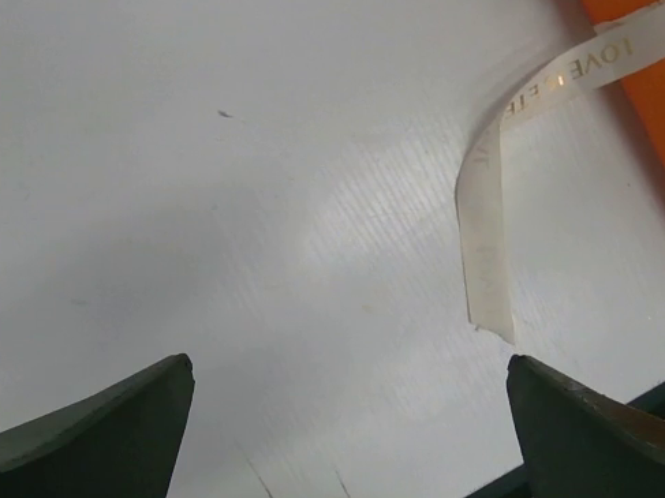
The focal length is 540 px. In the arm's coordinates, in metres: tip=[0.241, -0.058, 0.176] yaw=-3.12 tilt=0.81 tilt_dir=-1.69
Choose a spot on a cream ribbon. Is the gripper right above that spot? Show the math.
Cream ribbon: pixel (658, 30)
Where the gripper would land: (312, 312)
Gap right in the picture ≈ 0.168 m
Gap up in the picture ≈ 0.141 m
Picture right, in the arm's axes = (cos(yaw), sin(yaw)) = (cos(-3.12), sin(-3.12)) = (-1.000, -0.022)
Picture up, in the arm's axes = (-sin(yaw), cos(yaw)) = (0.022, -1.000)
Move = gap right × picture right + gap up × picture up = 0.168 × (-1.000, -0.022) + 0.141 × (0.022, -1.000) = (-0.165, -0.145) m
New position = tip + move = (0.241, -0.058) + (-0.165, -0.145) = (0.076, -0.203) m
Length of the move = √((-0.165)² + (-0.145)²) = 0.220 m
Lined up (within 0.02 m)? 0.220 ≥ 0.02, so no
